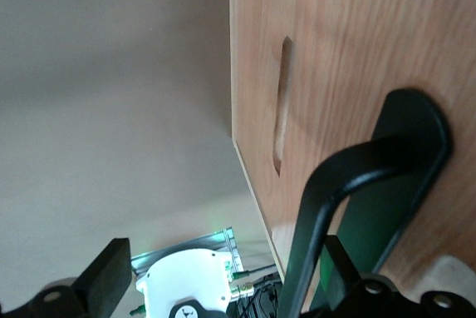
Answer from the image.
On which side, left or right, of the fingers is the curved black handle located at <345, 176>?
Right
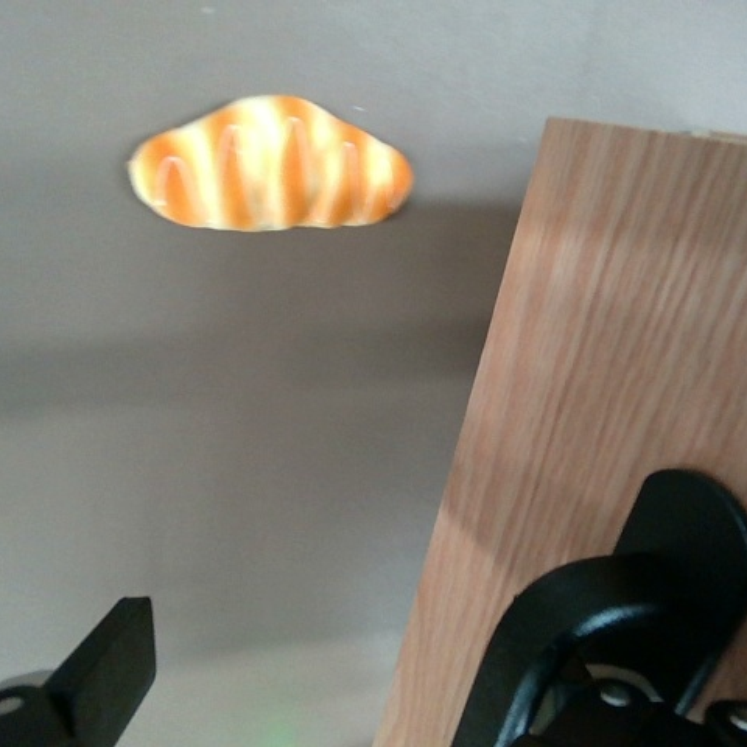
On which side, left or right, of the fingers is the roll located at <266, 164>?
Left
